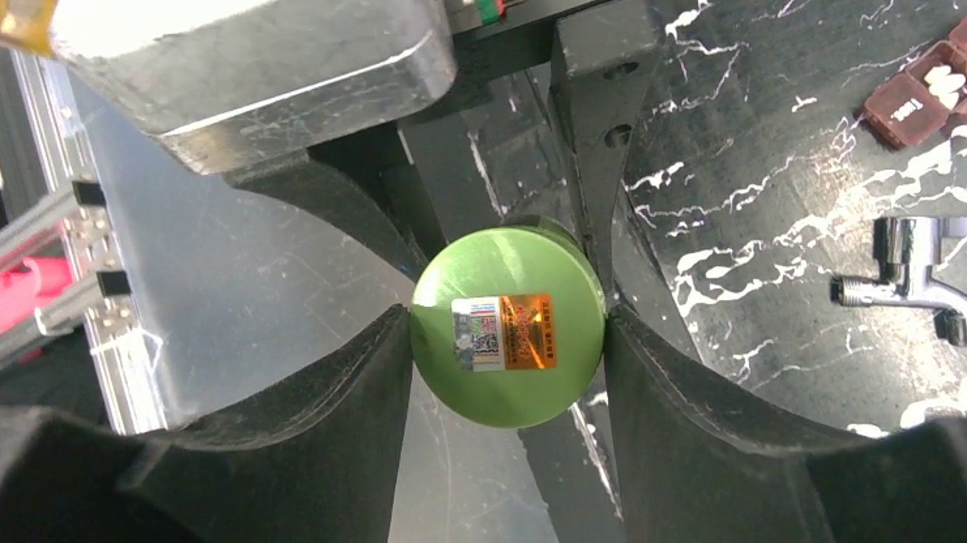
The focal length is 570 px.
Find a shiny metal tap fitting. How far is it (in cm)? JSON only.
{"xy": [908, 238], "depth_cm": 33.5}
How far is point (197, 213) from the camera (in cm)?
58.4
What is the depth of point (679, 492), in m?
0.08
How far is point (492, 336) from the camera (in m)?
0.14
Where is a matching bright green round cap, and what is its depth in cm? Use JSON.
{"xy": [509, 260], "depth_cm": 13.9}
